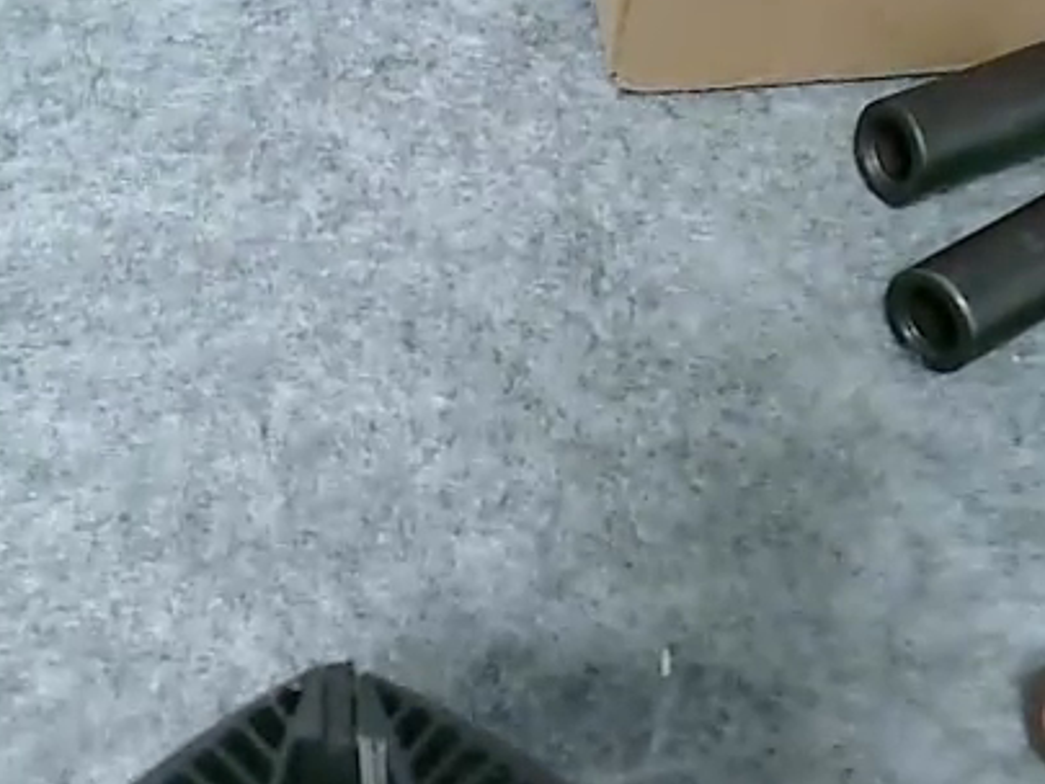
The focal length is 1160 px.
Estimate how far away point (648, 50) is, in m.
0.204
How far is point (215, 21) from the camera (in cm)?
22.5
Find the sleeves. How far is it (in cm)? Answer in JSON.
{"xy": [1012, 274], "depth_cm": 17.9}
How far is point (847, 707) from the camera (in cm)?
16.6
